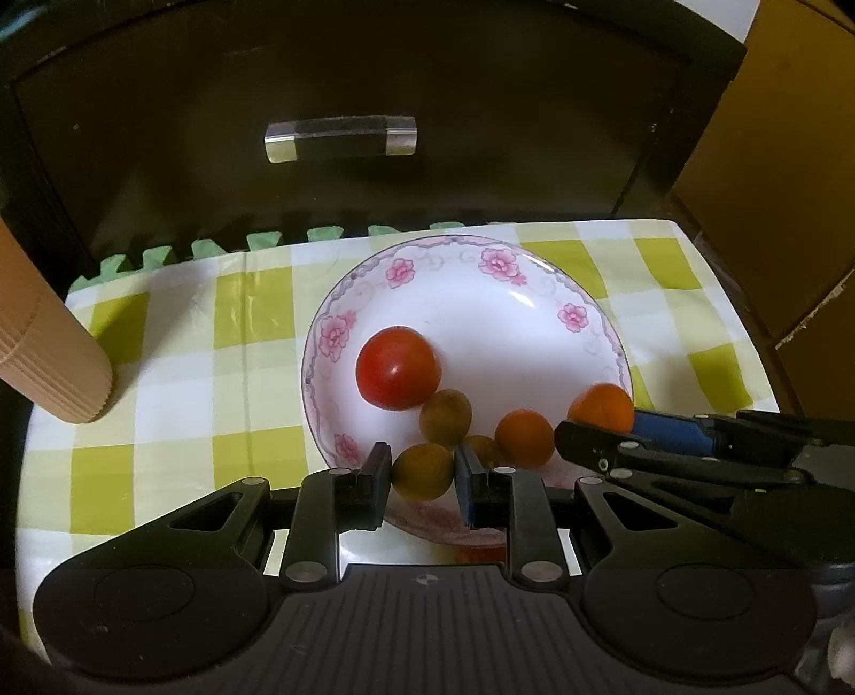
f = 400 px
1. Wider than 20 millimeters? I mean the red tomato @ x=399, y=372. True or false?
true
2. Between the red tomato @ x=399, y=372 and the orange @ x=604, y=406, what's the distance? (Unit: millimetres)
96 millimeters
